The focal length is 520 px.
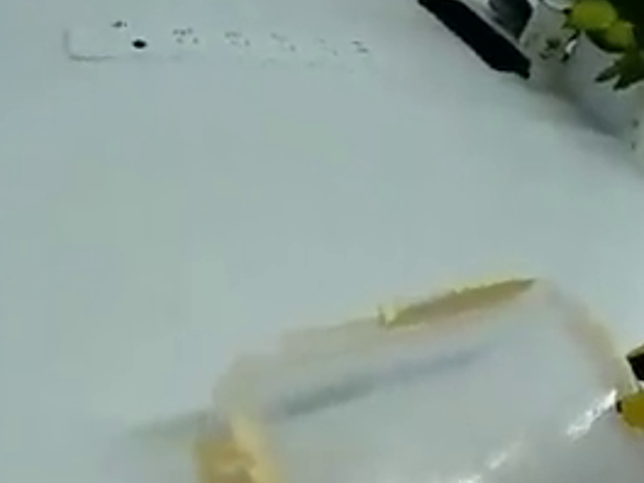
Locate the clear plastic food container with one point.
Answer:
(430, 435)

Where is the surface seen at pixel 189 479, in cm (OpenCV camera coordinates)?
(-5.0, 8.9, 17.5)

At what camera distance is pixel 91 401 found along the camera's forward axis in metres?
0.18

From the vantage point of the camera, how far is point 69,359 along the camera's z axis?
0.612ft

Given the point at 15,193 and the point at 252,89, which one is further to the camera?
the point at 252,89

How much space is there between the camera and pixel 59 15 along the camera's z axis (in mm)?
338

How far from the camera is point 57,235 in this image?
22.0cm

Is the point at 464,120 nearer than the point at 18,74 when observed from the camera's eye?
No

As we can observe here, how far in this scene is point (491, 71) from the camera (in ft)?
1.81

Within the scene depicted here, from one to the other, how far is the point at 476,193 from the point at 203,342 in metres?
0.24

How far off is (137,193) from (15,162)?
7.1 centimetres

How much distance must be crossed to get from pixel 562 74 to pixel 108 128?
591 mm

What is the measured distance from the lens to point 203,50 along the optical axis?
1.195 feet

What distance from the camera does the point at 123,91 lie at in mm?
302

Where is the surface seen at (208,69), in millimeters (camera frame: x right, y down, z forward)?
(-80, -123, 348)

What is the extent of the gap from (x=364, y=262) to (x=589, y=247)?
0.741 ft

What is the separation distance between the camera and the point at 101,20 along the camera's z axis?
349 millimetres
